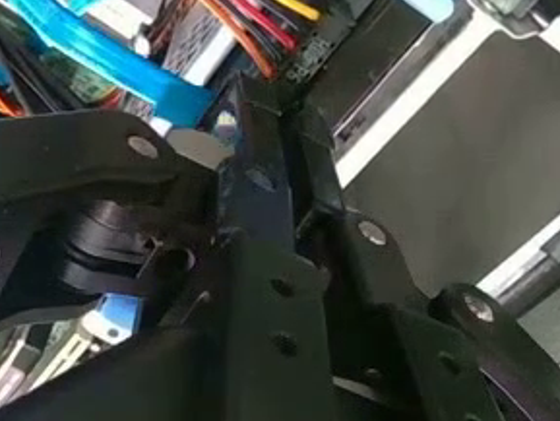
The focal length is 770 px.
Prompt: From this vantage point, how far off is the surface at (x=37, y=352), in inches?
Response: 12.2 in

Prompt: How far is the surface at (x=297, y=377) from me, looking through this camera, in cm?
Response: 8.2 cm

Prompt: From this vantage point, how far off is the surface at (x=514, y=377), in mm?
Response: 112 mm

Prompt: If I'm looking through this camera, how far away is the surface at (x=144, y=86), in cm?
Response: 15.6 cm

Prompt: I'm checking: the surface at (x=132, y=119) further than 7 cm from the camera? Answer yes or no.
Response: yes

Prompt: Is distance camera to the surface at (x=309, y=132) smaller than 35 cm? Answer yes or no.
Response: yes

